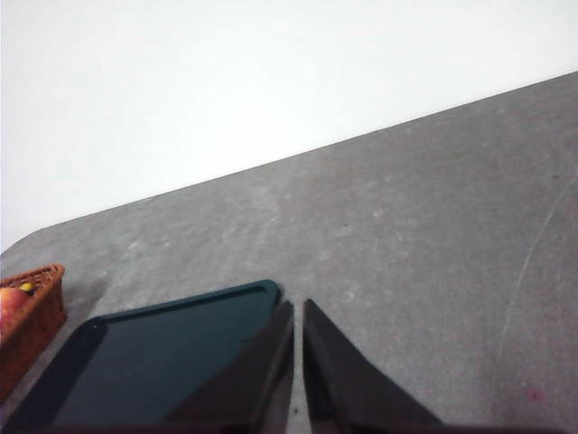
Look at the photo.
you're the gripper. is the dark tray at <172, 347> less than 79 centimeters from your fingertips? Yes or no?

yes

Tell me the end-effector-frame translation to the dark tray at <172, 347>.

12.4 centimeters to the left, 19.9 centimeters down, 23.0 centimeters forward

